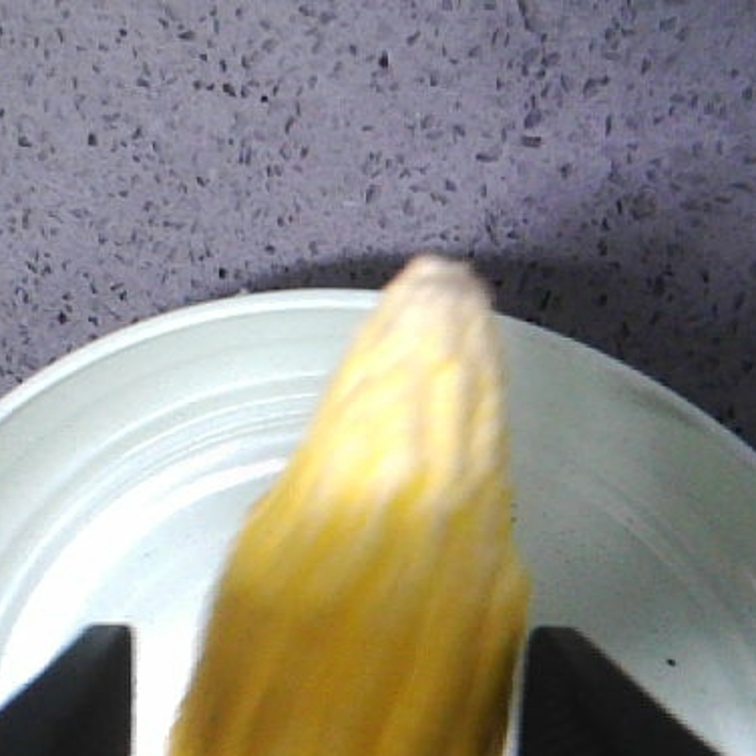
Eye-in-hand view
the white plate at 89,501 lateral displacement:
left 4.8cm
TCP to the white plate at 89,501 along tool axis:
7.9cm
